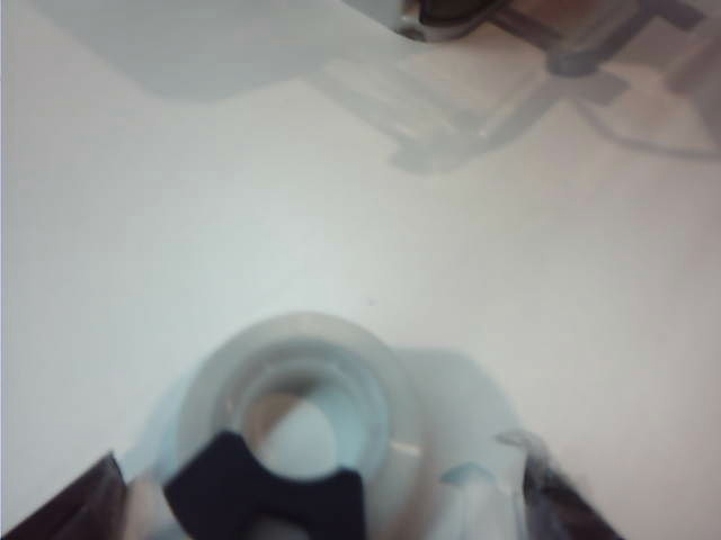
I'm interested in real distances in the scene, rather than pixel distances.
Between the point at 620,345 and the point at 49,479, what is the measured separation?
0.451 ft

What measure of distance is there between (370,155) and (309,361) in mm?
75

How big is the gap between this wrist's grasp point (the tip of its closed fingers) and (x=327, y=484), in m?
0.003

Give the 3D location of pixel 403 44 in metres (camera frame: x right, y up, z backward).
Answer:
(0.013, 0.087, -0.196)

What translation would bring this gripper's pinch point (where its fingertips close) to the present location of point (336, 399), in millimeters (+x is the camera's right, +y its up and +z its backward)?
(1, 8, -24)

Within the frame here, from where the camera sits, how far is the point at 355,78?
0.604 feet

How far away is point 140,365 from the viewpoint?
0.12 m

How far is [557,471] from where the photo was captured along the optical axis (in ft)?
0.38

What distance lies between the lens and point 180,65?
18.2cm

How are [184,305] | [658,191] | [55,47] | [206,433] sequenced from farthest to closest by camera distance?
[55,47] > [658,191] > [184,305] > [206,433]

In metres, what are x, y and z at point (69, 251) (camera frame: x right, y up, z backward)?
(-0.081, 0.005, -0.139)

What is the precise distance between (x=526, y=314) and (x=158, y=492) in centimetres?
9.8

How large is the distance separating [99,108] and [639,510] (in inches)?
7.49

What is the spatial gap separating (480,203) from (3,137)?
0.491ft

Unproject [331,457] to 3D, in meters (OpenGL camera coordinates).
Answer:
(-0.008, -0.041, -0.114)

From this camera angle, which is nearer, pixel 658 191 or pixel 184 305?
pixel 184 305

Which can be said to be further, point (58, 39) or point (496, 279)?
point (58, 39)

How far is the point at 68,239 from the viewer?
14.1 centimetres

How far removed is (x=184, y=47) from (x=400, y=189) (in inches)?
3.96

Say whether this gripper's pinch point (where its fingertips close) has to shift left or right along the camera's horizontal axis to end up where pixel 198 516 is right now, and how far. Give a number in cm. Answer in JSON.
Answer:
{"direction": "left", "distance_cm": 2.1}

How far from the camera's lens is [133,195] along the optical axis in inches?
5.92

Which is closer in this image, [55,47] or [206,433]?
[206,433]

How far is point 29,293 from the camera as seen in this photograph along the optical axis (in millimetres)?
132

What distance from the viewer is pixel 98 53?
184mm

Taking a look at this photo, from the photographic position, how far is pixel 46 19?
0.19 metres

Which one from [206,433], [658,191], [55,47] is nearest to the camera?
[206,433]
